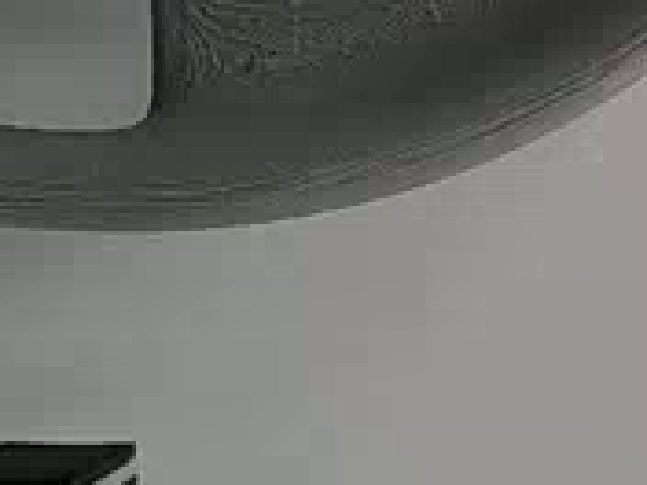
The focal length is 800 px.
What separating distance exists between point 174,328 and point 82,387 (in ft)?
0.102

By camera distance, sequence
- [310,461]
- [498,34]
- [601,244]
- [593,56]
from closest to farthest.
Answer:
[593,56] < [498,34] < [601,244] < [310,461]

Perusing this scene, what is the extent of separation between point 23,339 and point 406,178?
0.162 m

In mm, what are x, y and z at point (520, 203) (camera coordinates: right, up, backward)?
(53, 10, -211)

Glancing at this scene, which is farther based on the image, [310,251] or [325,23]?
[310,251]

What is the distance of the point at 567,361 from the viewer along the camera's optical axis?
0.216 metres

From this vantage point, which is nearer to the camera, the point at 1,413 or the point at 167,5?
the point at 167,5

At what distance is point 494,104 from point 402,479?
147 mm

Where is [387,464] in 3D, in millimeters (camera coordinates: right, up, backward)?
(19, -63, -231)

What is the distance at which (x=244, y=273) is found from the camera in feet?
0.753

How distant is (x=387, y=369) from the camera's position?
0.742 feet

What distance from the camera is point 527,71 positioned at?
0.379 ft

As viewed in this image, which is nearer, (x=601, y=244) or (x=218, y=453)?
(x=601, y=244)

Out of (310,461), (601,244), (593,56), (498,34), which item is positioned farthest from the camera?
(310,461)

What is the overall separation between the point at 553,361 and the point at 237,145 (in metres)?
0.126

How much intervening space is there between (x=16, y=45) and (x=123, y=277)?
0.068m

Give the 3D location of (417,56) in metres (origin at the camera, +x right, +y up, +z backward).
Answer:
(0.016, 0.032, -0.136)

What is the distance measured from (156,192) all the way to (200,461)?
13.8 centimetres

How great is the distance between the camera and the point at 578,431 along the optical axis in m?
0.219

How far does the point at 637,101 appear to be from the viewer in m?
0.201

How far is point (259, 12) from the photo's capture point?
0.144 metres

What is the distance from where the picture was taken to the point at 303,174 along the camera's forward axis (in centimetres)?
11.8

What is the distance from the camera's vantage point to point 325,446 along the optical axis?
0.233 m
